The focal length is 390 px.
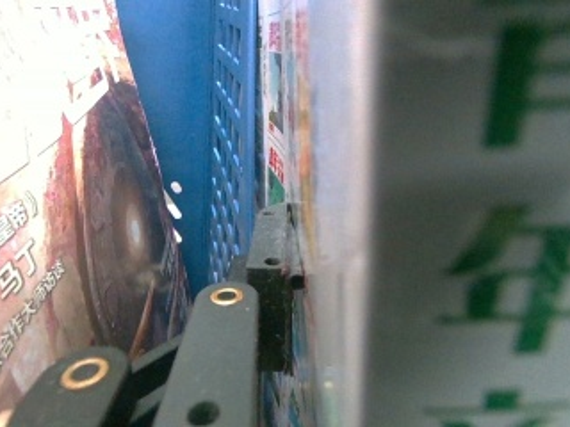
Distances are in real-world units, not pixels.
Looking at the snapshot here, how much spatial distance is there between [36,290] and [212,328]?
0.138 feet

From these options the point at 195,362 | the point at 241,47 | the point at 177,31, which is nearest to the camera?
the point at 195,362

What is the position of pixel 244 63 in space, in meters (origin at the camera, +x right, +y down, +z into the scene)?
(-0.015, -0.055, 0.141)

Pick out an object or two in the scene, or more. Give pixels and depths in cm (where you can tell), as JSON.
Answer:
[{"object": "blue divider", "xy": [209, 134]}, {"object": "red-covered magazine", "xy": [18, 178], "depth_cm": 7.9}, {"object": "white magazine", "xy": [488, 221]}]

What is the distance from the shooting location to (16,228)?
77mm

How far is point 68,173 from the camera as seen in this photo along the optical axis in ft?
0.33

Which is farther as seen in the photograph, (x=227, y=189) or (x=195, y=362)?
(x=227, y=189)

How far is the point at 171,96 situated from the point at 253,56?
10.0 centimetres

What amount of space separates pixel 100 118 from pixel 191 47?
93mm

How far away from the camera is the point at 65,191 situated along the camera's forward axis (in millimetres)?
97

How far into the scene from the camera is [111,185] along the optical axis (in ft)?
0.43

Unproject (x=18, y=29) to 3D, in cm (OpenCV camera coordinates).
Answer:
(-6.0, -4.1, 8.6)

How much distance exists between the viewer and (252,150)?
0.476 feet

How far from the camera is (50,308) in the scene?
86mm

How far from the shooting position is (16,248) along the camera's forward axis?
0.250 ft

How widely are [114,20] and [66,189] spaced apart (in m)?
0.11

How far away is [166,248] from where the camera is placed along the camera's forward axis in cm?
20.2

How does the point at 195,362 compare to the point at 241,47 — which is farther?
the point at 241,47
